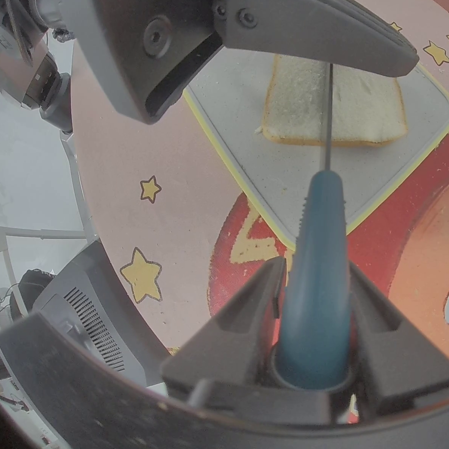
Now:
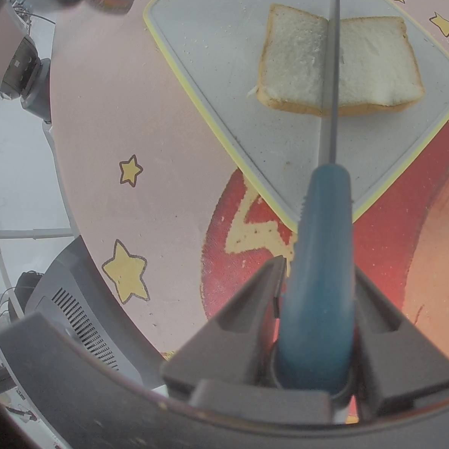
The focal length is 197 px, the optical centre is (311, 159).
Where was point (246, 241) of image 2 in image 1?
[247, 253]
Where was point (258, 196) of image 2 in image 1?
[259, 216]
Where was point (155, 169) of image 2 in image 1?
[172, 189]
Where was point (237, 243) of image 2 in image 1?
[240, 255]
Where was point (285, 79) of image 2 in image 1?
[284, 117]
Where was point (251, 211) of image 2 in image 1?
[253, 228]
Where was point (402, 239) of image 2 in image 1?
[385, 257]
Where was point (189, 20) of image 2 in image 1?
hidden
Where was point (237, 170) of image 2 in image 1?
[242, 193]
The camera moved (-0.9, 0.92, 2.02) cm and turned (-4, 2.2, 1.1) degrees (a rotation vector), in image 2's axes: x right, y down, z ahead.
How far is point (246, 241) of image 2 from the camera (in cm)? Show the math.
In image 1: (247, 253)
Lens distortion: too large to triangulate
Depth by eye: about 10.3 cm
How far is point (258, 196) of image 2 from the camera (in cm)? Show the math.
In image 1: (259, 216)
Lens distortion: small
Corrected for the turn = (259, 216) rotated by (4, -2.2, -1.1) degrees = (253, 203)
Shift in y = 203 - 196 = 7 px, too small to triangulate
Depth by eye: about 10.9 cm
